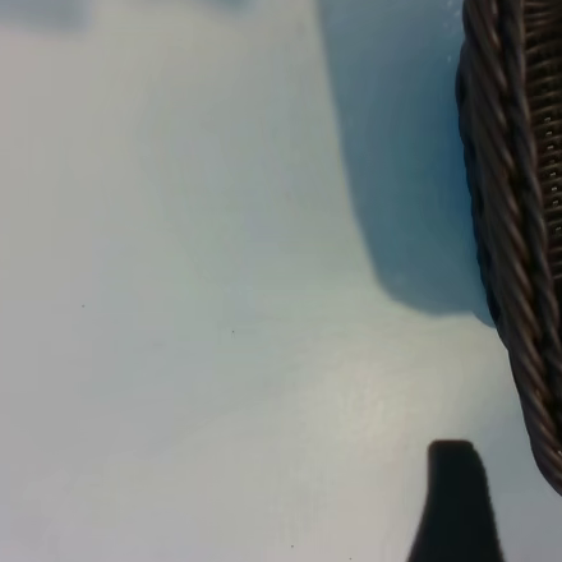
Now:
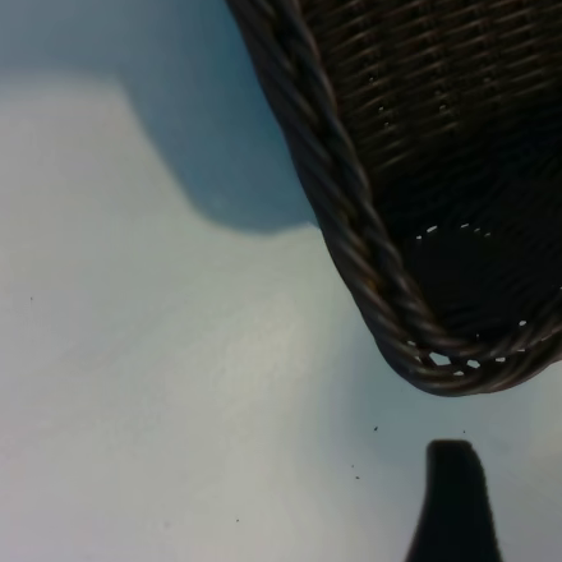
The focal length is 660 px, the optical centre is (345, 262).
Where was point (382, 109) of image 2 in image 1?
[560, 229]
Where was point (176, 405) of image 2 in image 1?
[326, 444]
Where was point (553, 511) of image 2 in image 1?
out of view
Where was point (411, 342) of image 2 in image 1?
[561, 453]
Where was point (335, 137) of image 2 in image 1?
[539, 270]
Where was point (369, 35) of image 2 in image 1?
out of view
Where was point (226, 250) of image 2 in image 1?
[397, 323]
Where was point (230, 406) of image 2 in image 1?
[368, 456]
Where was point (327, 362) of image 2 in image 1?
[458, 436]
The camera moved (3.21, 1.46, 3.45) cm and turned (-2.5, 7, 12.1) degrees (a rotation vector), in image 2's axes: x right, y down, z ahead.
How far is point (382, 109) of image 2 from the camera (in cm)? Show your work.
Match in image 1: (560, 229)
Lens distortion: small
Corrected for the turn = (560, 229) rotated by (2.5, -7, -12.1) degrees = (461, 167)
Parallax in x = 461 - 382 = 79 px
Pixels from centre = 461 - 345 = 116 px
Depth = (focal length * move right - pixels from centre * move ahead) / parallax = (660 * 3.21 - 116 * 3.45) / 79 = (2118.6 - 400.2) / 79 = 1718.4 / 79 = 21.8 cm
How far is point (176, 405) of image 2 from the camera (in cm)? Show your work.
Match in image 1: (326, 444)
Lens distortion: small
Corrected for the turn = (326, 444) rotated by (2.5, -7, -12.1) degrees = (282, 423)
Parallax in x = 282 - 176 = 106 px
Pixels from centre = 282 - 345 = -63 px
Depth = (focal length * move right - pixels from centre * move ahead) / parallax = (660 * 3.21 - (-63) * 3.45) / 106 = (2118.6 - (-217.35)) / 106 = 2335.95 / 106 = 22.0 cm
